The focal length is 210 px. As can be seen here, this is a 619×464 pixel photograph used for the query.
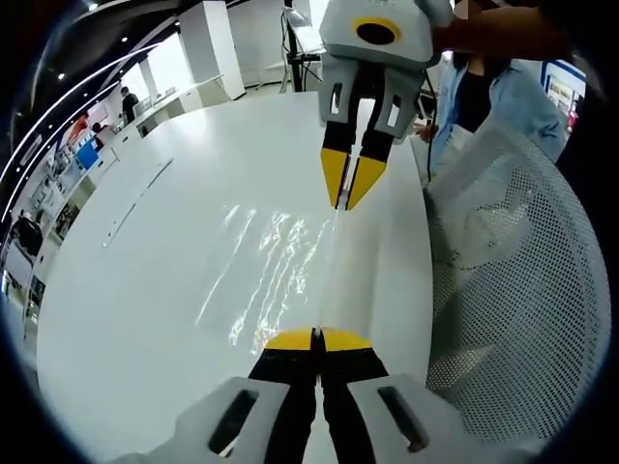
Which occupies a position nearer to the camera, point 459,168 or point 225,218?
point 459,168

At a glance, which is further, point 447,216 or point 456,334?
point 447,216

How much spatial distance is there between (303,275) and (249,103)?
0.736 m

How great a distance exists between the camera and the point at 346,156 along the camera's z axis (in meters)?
0.157

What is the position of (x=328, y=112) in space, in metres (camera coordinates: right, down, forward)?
(0.011, -0.098, 0.146)

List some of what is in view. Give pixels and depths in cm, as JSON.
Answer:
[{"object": "white counter", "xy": [145, 271], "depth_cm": 23.2}]

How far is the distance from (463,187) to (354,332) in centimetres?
22.1

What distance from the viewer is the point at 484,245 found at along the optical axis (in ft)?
0.534

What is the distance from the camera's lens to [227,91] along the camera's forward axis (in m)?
3.177

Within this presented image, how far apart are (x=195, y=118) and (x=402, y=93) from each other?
2.949 feet

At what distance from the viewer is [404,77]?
115 mm

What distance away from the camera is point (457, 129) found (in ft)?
2.111

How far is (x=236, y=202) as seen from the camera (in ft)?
0.966

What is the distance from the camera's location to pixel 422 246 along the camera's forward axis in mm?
220

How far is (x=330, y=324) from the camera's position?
0.592ft

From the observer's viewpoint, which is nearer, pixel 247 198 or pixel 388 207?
pixel 388 207

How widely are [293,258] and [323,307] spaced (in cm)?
6.6

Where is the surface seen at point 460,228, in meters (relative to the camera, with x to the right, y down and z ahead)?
(0.176, -0.006, 0.203)
